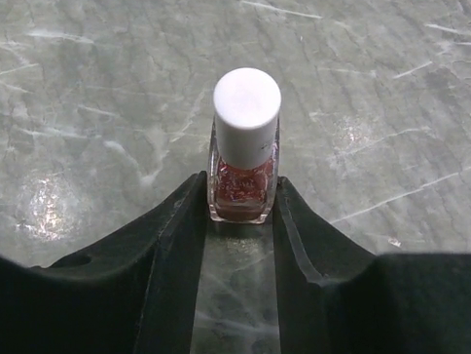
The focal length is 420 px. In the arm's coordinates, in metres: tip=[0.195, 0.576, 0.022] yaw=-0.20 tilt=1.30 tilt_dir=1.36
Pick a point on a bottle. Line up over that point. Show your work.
Bottle: pixel (242, 177)
Spot straight below the gripper: (238, 184)
Offset right in the picture ~ 0.000 m
Offset up in the picture ~ -0.007 m
Picture right, in the arm's axes = (cos(yaw), sin(yaw)) = (cos(-0.20), sin(-0.20)) = (0.980, -0.199)
Picture up, in the arm's axes = (-sin(yaw), cos(yaw)) = (0.199, 0.980)
Move = offset right * picture right + offset up * picture up = 0.000 * (0.980, -0.199) + (-0.007) * (0.199, 0.980) = (-0.001, -0.007) m
New position = tip + move = (0.195, 0.576) + (-0.001, -0.007) = (0.194, 0.569) m
Distance to move = sqrt((-0.001)**2 + (-0.007)**2) = 0.007 m
Lined up before moving (within 0.02 m)? 0.007 < 0.02, so yes
